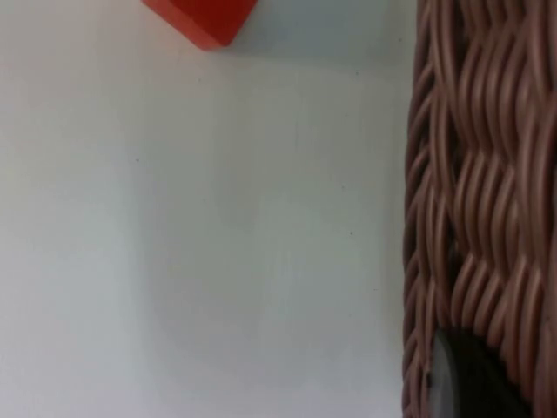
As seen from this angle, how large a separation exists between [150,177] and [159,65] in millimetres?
41

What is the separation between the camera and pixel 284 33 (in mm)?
210

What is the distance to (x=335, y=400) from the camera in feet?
0.849

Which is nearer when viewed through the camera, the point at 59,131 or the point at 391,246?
the point at 59,131

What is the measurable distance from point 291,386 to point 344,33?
0.157m

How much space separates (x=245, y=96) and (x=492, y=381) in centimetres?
13.9

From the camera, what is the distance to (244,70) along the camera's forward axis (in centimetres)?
20.8

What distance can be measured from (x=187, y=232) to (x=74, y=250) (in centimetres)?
4.2

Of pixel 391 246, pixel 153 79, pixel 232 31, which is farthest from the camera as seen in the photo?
pixel 391 246

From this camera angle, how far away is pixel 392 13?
225 mm

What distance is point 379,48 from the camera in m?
0.227

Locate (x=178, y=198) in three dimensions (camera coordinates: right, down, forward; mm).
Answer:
(-40, -8, 209)

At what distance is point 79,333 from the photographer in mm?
206

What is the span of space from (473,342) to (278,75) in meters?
0.128

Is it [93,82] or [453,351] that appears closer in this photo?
[453,351]

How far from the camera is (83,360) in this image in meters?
0.209

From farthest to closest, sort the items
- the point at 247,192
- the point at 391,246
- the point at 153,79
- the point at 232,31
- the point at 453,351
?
the point at 391,246 → the point at 247,192 → the point at 153,79 → the point at 232,31 → the point at 453,351

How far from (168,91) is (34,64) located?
0.045 meters

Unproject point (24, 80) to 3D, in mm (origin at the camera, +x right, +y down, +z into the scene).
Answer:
(-86, -46, 181)

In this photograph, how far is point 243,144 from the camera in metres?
0.214

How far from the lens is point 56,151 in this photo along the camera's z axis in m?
0.189

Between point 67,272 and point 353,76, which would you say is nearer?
point 67,272

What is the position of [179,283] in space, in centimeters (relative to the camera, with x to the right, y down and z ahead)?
(-4.1, 2.6, 21.7)
